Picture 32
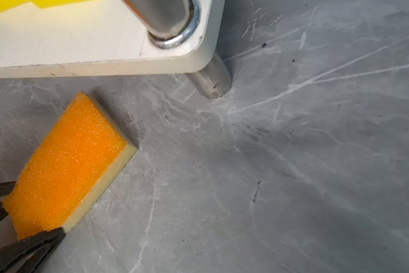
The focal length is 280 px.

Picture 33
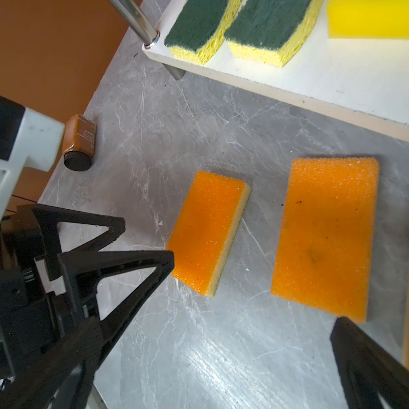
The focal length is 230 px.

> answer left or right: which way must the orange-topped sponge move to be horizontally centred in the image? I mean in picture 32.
right
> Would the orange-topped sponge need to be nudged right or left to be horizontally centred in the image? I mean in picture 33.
left
